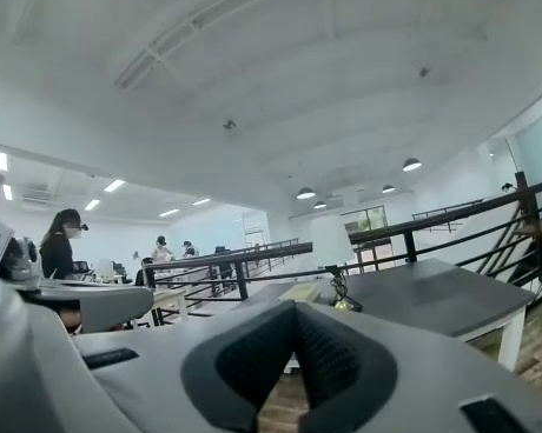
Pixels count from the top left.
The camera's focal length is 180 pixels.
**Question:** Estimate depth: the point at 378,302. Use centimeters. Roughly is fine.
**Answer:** roughly 59 cm

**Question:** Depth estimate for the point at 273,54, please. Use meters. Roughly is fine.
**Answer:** roughly 1.90 m

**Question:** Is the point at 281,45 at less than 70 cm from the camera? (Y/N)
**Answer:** N

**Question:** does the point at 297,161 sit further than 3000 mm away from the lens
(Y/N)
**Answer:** Y

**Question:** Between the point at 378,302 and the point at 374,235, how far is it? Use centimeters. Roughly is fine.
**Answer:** roughly 63 cm

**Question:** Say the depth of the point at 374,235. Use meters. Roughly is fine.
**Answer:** roughly 1.11 m

